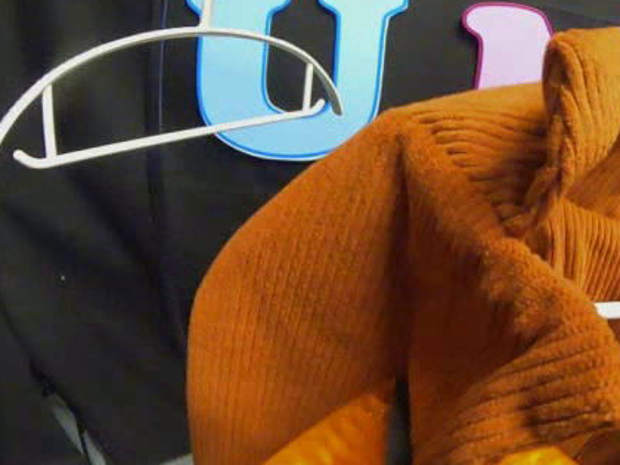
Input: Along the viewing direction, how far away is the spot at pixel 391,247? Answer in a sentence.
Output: The image puts the spot at pixel 391,247 at a depth of 5.6 inches.
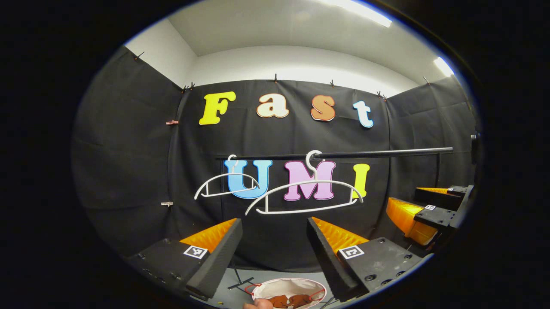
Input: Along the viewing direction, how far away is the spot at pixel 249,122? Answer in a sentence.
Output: The image puts the spot at pixel 249,122 at a depth of 39.1 inches.
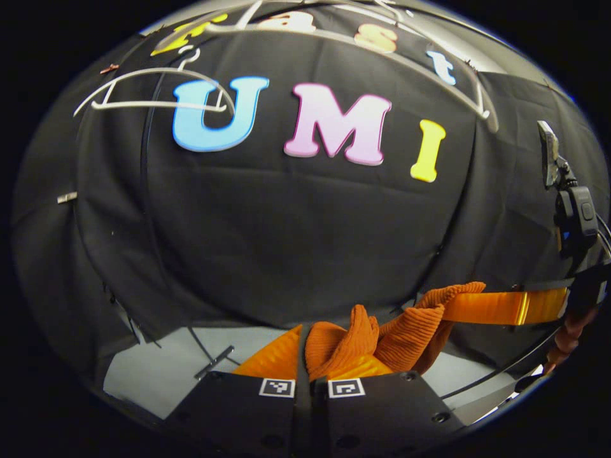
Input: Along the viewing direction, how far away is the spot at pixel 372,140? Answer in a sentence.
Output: The image puts the spot at pixel 372,140 at a depth of 24.7 inches.
